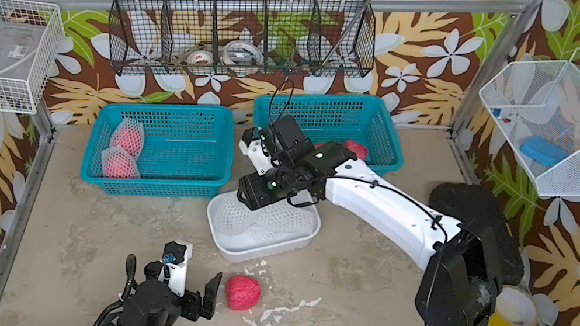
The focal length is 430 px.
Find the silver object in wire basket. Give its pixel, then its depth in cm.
(242, 54), 98.9 cm
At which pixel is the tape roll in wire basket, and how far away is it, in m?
(196, 58), 0.979 m
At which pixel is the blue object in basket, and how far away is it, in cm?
(542, 151), 80.2 cm
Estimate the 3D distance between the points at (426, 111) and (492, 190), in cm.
27.9
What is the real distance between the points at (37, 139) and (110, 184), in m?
0.369
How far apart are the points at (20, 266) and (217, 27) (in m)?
0.704
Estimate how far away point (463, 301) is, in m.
0.505
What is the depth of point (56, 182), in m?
1.107
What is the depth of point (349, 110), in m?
1.185
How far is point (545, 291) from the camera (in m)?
0.919
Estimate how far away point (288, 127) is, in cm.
69.6
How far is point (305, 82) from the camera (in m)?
1.156
